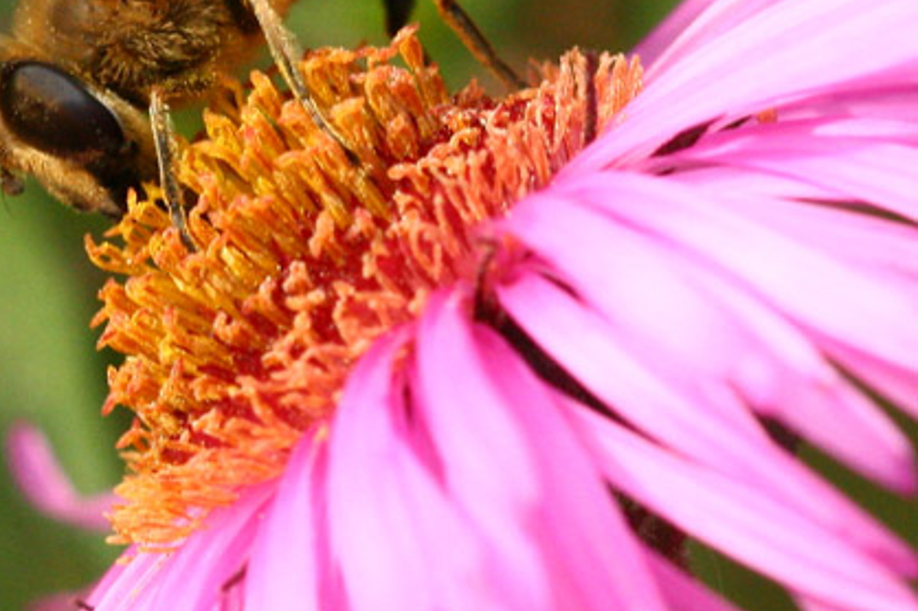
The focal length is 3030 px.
how far between the flower disc florets @ [315, 256] and the spot at pixel [400, 86]
Give it in cm.
0.5

dist the spot at pixel [40, 64] to the spot at pixel [216, 192]? Give it in cm.
0.5

How far does the camera sit from the flower disc florets? Give it in cm.
6.3

How far does the camera sit from the spot at pixel [400, 86]? Give it in cm.
6.5

What depth would a depth sensor at the camera report for the spot at pixel [40, 64]? Give it in cm.
6.7

Camera distance of the spot at pixel [870, 36]? Give it in cm.
5.4

